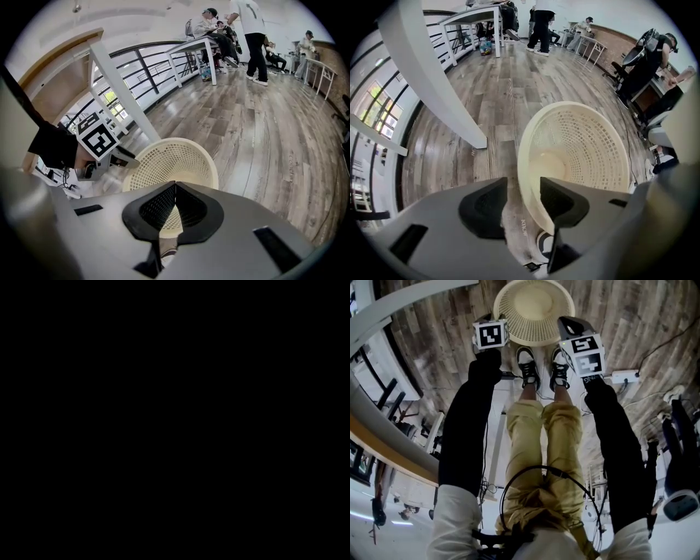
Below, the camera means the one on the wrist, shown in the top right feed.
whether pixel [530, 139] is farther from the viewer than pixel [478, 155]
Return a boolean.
false
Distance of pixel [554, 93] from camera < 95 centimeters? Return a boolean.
true
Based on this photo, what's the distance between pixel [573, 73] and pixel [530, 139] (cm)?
Estimated: 131.0 centimeters.
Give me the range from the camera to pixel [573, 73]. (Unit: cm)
Pixel [573, 73] sits about 84.2 centimeters away.
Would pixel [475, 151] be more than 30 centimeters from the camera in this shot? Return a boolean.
true
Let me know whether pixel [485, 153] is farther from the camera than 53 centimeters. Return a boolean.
false
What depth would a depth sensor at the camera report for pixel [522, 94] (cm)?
Depth: 53.4 centimeters.
